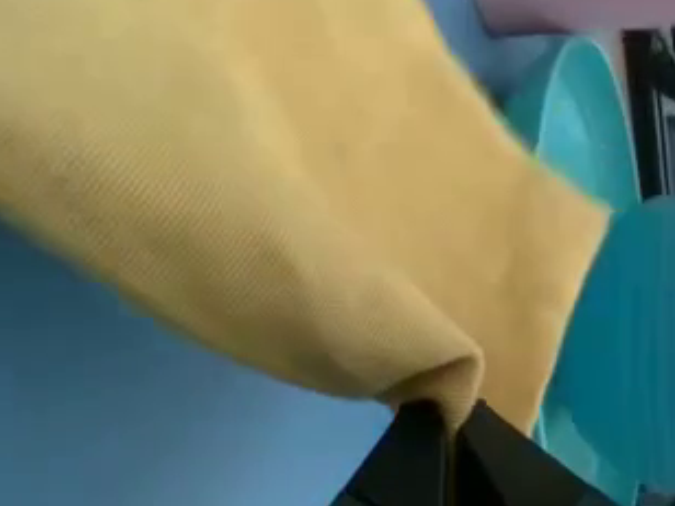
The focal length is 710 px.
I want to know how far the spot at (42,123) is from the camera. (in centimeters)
9.1

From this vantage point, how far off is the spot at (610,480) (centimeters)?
34.1

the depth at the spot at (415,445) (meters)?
0.086

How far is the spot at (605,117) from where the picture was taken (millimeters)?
396

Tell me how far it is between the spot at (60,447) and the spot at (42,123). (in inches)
2.3

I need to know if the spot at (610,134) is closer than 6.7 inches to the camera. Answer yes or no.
No

